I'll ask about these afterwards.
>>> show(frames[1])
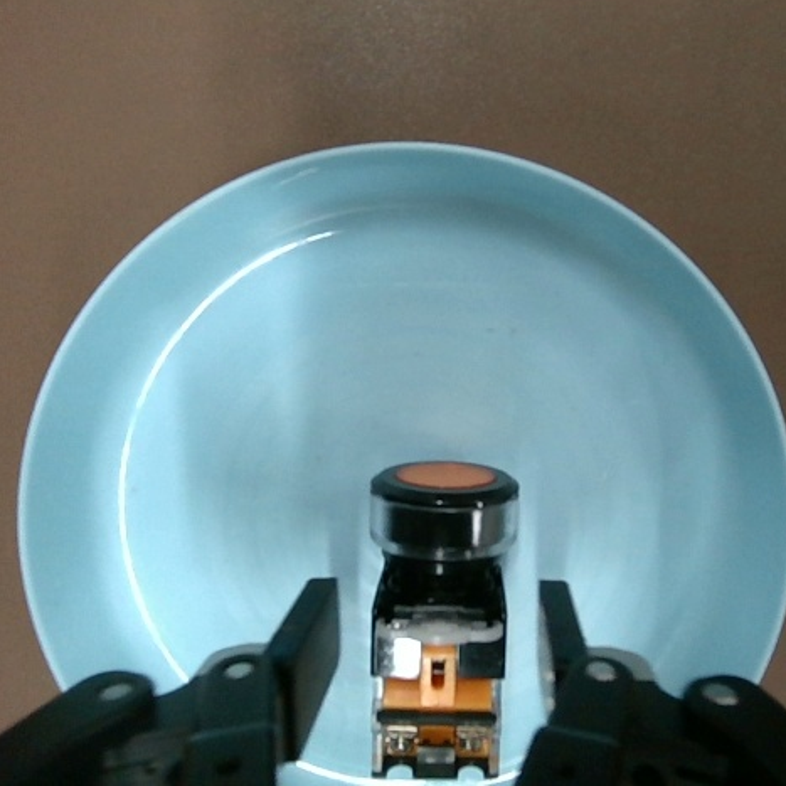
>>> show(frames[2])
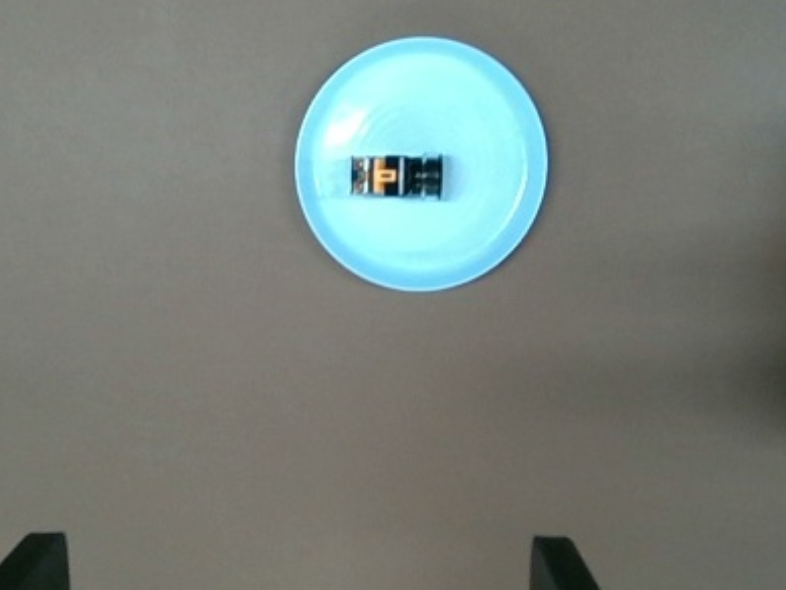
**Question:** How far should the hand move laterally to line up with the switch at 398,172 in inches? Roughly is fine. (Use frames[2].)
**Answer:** 2 to the right

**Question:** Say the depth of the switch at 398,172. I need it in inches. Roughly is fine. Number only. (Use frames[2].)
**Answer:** 22

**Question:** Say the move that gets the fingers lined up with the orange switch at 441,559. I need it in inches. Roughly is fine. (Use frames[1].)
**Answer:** 0 to the right; 1 up

